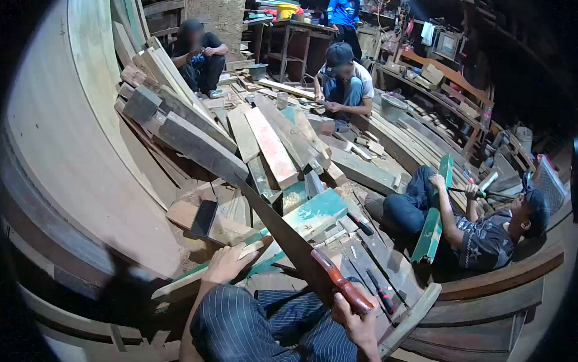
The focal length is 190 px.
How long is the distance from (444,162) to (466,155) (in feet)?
4.132

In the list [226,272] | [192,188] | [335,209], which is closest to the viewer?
[226,272]

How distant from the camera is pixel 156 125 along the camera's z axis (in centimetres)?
60.1

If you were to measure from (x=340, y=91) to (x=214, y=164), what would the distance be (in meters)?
1.085

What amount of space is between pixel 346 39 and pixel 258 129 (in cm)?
189.8

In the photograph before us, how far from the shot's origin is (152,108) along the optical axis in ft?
1.774

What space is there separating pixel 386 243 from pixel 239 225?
27.75 inches

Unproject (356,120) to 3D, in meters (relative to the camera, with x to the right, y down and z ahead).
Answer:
(0.595, -0.537, 1.557)

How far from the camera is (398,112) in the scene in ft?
5.553

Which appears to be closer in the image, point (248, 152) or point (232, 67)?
point (248, 152)

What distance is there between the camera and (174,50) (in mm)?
1327

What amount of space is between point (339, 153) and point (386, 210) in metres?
0.479

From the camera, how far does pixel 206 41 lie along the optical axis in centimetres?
120.4

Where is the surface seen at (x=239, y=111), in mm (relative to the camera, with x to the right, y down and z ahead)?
(-370, -518, 1331)

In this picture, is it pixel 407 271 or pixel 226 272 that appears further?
pixel 407 271

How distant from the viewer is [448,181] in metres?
0.850

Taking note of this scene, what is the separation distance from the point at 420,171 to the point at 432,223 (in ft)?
1.403

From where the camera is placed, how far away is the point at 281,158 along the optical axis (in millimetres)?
836

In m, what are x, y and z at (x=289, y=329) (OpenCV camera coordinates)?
(-0.002, 0.463, 0.469)

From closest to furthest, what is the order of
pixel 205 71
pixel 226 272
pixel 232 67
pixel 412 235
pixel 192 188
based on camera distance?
pixel 226 272 < pixel 412 235 < pixel 192 188 < pixel 205 71 < pixel 232 67

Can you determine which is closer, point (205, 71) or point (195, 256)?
point (195, 256)

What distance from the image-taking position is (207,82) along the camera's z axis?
1575 mm

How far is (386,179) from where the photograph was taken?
3.413 feet
